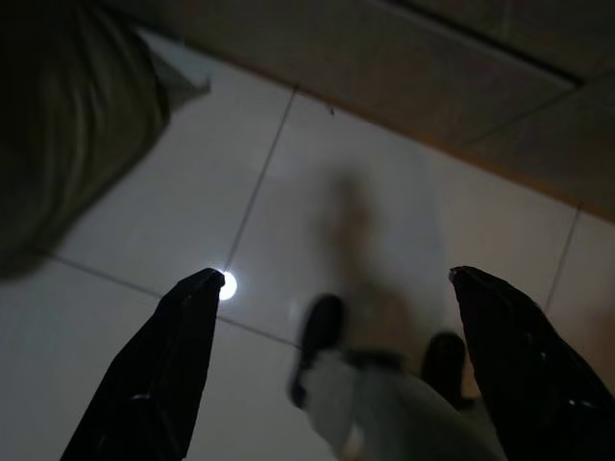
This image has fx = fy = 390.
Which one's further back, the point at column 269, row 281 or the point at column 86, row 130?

The point at column 269, row 281

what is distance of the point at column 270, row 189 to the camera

Approx. 67.6 cm

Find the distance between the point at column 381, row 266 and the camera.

Approx. 67.5 cm

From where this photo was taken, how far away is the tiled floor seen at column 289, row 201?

Approx. 67.6 cm

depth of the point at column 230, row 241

Approx. 66.9 cm

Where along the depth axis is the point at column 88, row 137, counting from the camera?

Approx. 54.6 cm

